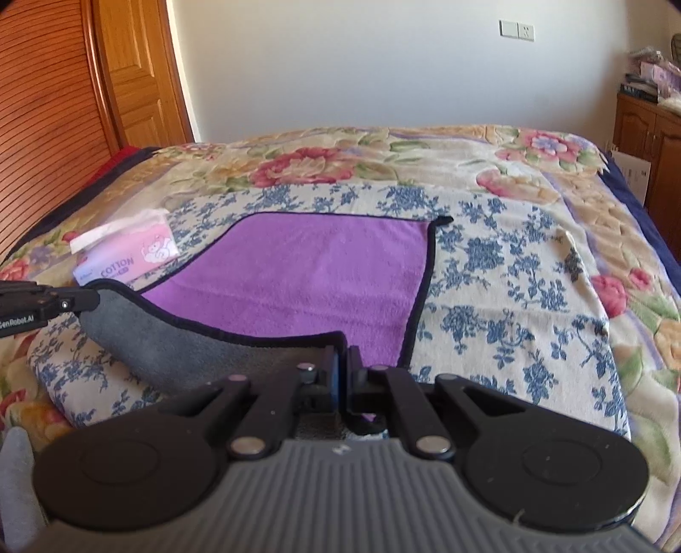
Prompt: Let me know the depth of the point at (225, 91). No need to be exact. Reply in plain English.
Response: The distance between the lens and the point at (225, 91) is 1508 millimetres.

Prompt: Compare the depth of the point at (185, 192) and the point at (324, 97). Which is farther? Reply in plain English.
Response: Measured from the camera, the farther of the point at (185, 192) and the point at (324, 97) is the point at (324, 97).

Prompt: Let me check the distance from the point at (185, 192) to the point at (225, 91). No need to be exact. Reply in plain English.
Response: Taking depth into account, the point at (185, 192) and the point at (225, 91) are 1270 millimetres apart.

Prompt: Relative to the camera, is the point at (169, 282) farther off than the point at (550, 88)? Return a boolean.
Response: false

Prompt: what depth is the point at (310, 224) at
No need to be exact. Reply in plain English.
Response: The camera sees the point at (310, 224) at a depth of 398 millimetres.

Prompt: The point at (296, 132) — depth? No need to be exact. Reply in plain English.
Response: The point at (296, 132) has a depth from the camera of 865 millimetres.

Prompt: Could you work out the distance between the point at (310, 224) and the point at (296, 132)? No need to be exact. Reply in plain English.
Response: The point at (310, 224) and the point at (296, 132) sit about 602 millimetres from each other.

